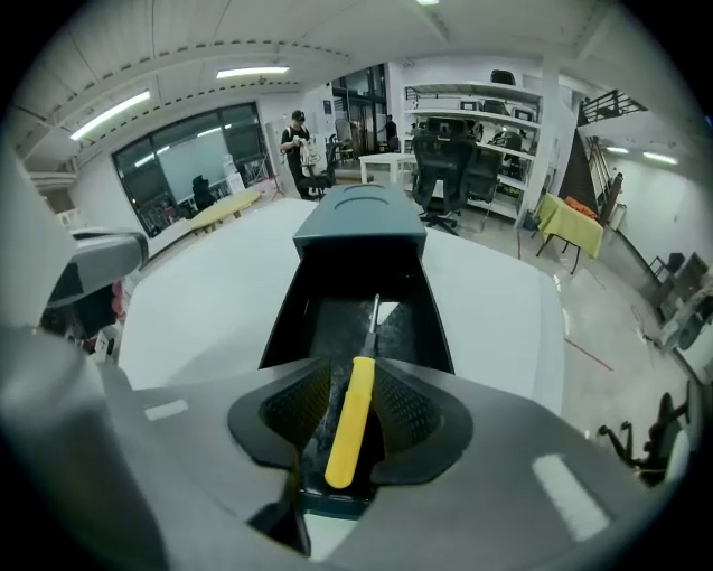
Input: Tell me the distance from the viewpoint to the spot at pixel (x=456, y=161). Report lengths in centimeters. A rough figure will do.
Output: I'd estimate 105 centimeters.
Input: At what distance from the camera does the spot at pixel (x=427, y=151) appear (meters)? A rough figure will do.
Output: Estimated at 1.09 meters.
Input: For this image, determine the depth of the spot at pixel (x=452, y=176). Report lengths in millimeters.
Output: 1171 millimeters from the camera.
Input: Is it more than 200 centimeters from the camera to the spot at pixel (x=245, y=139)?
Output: yes
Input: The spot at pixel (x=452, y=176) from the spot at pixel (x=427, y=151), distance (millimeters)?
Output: Looks like 305 millimeters.
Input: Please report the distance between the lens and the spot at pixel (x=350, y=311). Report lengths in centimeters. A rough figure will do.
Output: Around 19 centimeters.
